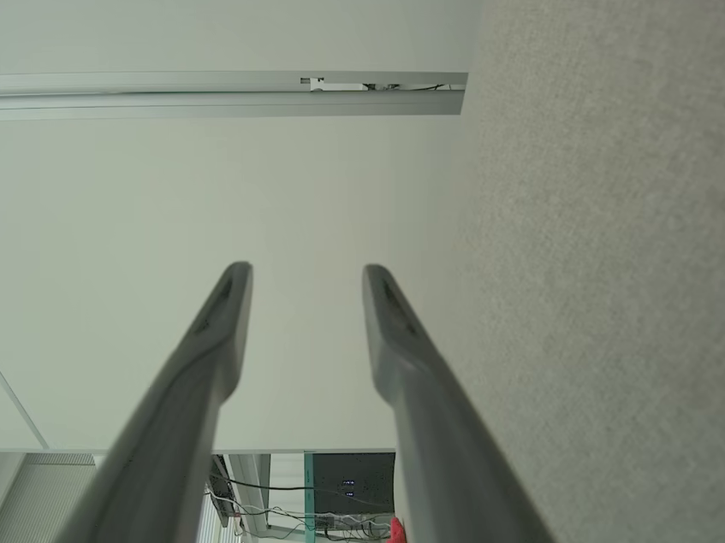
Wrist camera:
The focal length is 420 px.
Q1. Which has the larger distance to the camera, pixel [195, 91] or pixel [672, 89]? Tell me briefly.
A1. Pixel [195, 91] is deeper.

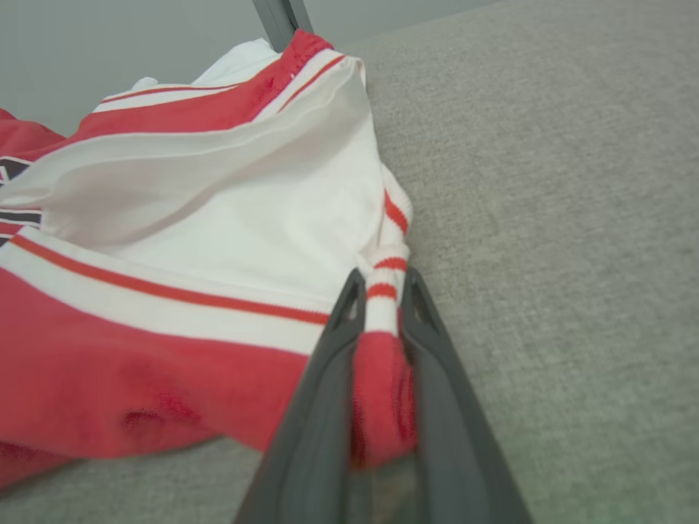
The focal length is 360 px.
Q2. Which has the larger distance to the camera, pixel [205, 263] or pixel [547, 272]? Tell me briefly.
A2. Pixel [205, 263] is deeper.

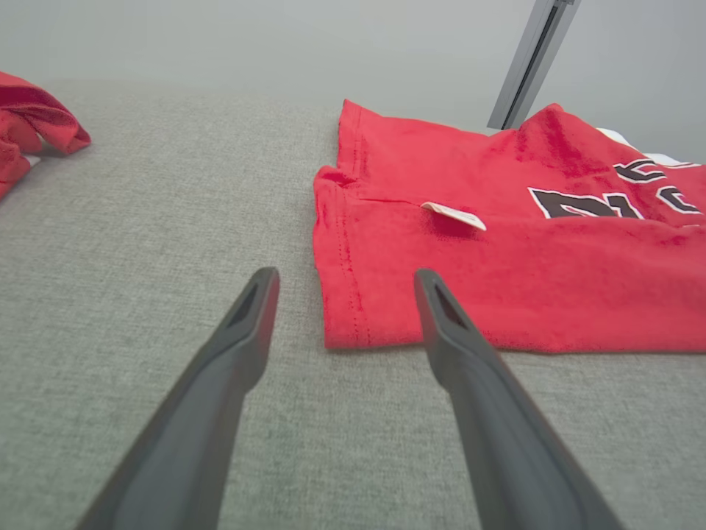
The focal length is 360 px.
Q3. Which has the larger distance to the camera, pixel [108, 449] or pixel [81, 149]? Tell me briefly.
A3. Pixel [81, 149] is deeper.

